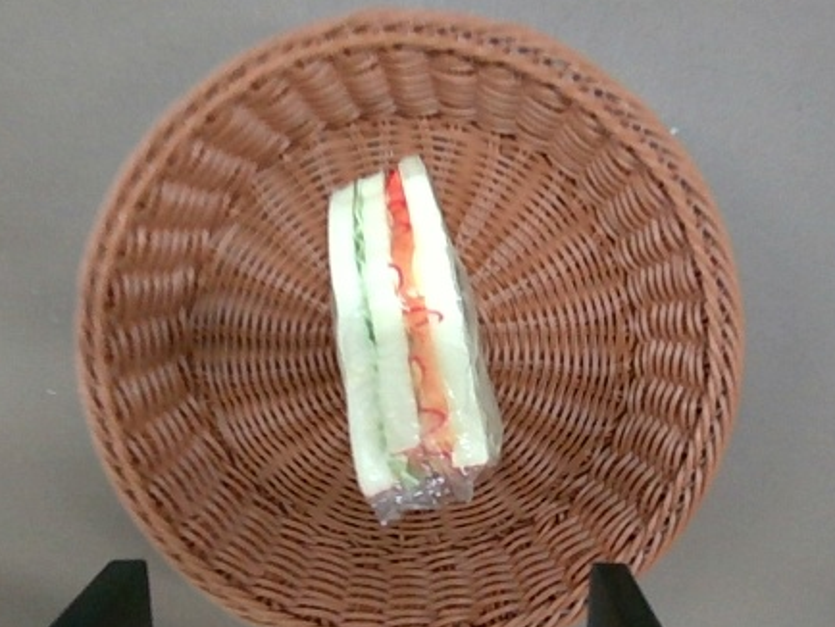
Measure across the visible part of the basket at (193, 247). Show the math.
Real size ≈ 29.2 cm
Opposite edges: (143, 530), (675, 143)
Size in pixels = √((675 - 143)² + (530 - 143)²) = 658 px
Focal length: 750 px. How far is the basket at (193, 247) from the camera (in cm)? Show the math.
Distance = focal length × real size / size in pixels = 750 × 29.2 / 658 = 33.3 cm
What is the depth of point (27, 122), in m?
0.367
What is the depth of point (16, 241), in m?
0.377
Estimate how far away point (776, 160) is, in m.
0.364
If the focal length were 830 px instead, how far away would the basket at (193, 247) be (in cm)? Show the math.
Distance = focal length × real size / size in pixels = 830 × 29.2 / 658 = 36.8 cm
